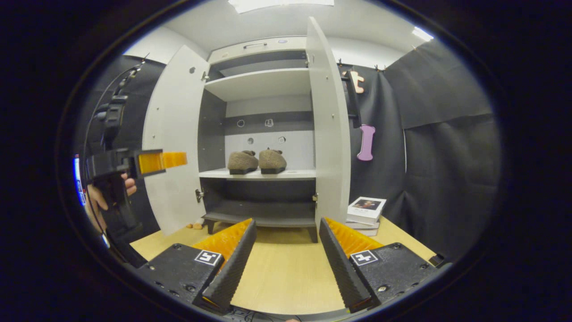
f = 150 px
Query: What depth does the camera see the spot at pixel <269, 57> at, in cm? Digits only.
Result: 49.6
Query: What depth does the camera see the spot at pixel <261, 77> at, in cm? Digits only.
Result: 49.2
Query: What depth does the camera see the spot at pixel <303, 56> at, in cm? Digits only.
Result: 50.2
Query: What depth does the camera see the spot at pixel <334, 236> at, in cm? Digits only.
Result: 10.3
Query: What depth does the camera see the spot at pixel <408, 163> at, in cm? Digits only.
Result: 80.3
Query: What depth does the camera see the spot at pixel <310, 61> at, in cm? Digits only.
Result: 38.4
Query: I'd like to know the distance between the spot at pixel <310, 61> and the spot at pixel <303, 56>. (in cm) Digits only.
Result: 20.9
